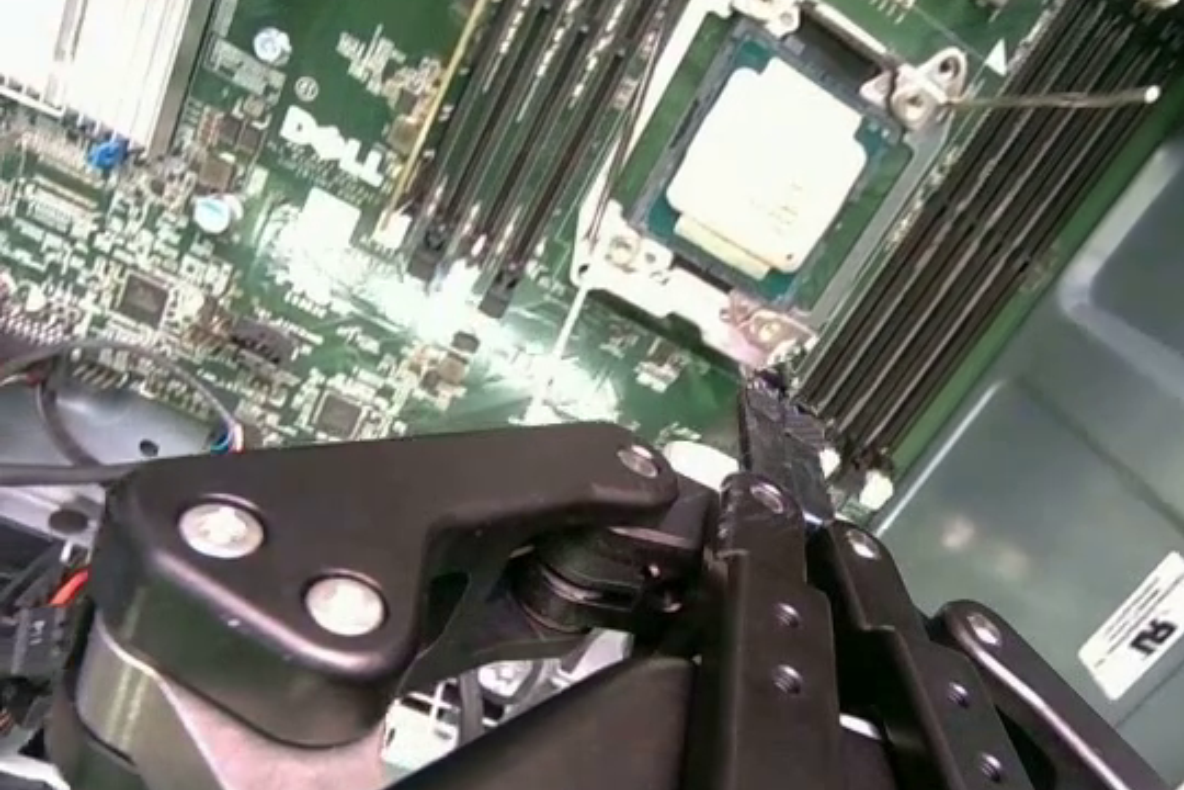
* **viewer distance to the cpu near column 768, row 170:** 22.5 cm
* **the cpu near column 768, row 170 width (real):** 4.2 cm
